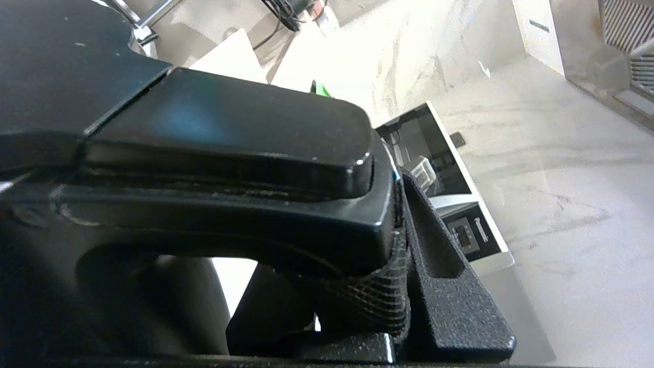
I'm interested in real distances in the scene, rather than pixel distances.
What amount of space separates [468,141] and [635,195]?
0.518 m

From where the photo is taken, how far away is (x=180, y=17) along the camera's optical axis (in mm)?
1215

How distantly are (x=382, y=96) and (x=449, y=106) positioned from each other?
31.4 centimetres

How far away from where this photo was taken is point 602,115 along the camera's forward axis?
94.6 centimetres

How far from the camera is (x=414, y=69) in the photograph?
151.2 cm

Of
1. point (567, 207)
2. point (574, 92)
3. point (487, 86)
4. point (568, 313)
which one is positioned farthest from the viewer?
point (487, 86)

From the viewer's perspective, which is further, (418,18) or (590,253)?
(418,18)

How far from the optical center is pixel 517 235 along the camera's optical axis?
2.766ft

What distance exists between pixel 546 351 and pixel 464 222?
0.400m

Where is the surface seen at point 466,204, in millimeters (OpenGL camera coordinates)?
(209, -27, -494)

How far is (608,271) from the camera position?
2.234ft

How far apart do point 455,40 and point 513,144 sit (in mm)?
623

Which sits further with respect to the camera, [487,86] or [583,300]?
[487,86]

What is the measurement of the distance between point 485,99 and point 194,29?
118.0cm

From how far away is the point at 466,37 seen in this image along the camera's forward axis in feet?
4.640

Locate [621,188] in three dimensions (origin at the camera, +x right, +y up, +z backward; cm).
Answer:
(70.7, -0.5, -78.1)

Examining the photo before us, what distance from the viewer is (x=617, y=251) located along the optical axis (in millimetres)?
698

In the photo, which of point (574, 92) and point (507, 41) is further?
point (507, 41)

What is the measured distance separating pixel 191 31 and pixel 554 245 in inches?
55.10

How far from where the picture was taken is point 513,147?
105.0cm

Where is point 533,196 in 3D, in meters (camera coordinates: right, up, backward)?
(0.563, -0.028, -0.892)

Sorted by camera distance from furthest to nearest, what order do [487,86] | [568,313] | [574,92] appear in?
[487,86] → [574,92] → [568,313]

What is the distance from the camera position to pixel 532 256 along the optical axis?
787mm
